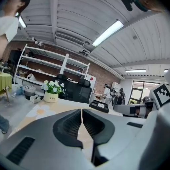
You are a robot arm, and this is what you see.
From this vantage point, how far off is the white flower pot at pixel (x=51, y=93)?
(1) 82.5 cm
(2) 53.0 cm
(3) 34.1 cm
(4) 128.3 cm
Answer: 3
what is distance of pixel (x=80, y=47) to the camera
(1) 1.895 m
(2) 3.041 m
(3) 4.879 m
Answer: 1
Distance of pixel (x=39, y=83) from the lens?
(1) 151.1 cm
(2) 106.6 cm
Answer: 1
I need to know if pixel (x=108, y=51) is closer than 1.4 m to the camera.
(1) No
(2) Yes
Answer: 1
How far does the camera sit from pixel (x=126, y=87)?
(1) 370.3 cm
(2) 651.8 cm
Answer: 1
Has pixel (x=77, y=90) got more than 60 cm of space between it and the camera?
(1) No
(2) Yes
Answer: 2
